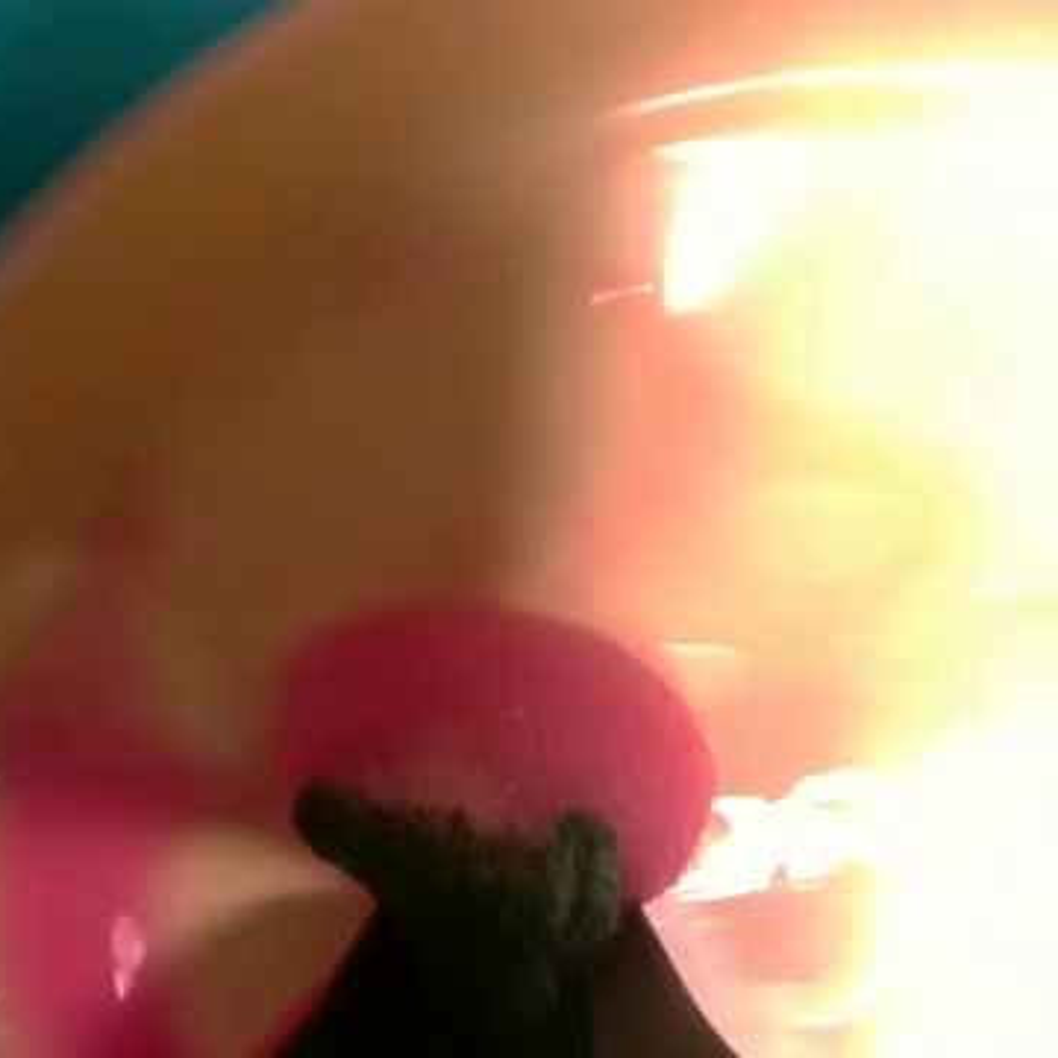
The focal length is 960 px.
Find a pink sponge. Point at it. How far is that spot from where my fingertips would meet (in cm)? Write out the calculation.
Where the fingertips would meet: pixel (492, 869), depth ≈ 9.5 cm
Pink sponge: pixel (471, 706), depth ≈ 8.4 cm
Ahead = object depth - fingertip depth = 8.4 - 9.5 = -1.1 cm
Right of the fingertips ≈ -0.2 cm
Down from the fingertips ≈ -1.8 cm
Distance = sqrt(ahead^2 + right^2 + down^2) = sqrt((-1.1)^2 + (-0.2)^2 + (-1.8)^2) = 2.1 cm
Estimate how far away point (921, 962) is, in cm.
10.0
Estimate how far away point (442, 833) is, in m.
0.076
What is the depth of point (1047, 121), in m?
0.076
